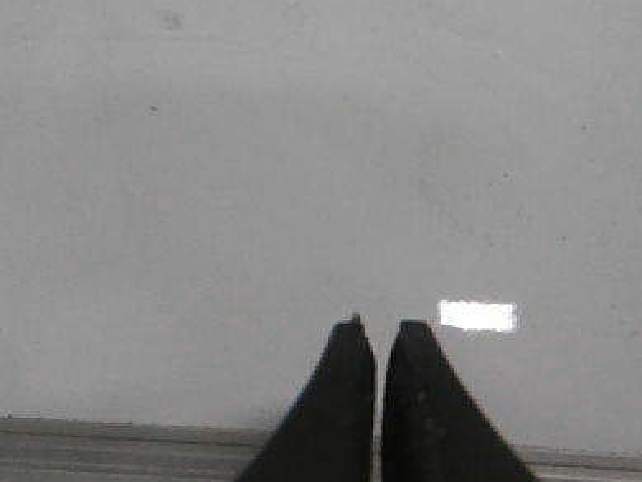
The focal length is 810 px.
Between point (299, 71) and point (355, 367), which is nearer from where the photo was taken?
point (355, 367)

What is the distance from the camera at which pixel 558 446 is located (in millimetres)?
162

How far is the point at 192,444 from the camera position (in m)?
0.169

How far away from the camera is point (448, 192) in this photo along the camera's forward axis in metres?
0.163

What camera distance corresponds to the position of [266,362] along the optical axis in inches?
6.60

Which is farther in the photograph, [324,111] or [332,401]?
[324,111]

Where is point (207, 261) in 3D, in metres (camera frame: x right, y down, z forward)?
(-0.023, 0.004, 0.168)

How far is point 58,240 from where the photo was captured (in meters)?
0.171

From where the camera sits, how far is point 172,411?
0.557 ft

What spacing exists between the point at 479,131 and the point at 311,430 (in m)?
0.092

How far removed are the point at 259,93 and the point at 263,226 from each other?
0.027 metres

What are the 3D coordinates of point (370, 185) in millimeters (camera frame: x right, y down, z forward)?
(10, -11, 164)

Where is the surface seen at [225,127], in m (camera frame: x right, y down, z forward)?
(-0.020, -0.023, 0.167)

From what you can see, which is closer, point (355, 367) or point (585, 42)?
point (355, 367)

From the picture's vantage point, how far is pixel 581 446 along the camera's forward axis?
6.36 inches

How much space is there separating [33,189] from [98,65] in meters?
0.028

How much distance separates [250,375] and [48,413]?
40 mm

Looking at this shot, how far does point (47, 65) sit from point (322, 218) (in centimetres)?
6.5

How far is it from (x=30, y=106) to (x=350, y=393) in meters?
0.109

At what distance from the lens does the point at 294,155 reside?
16.6 centimetres

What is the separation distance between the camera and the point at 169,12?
0.167 metres
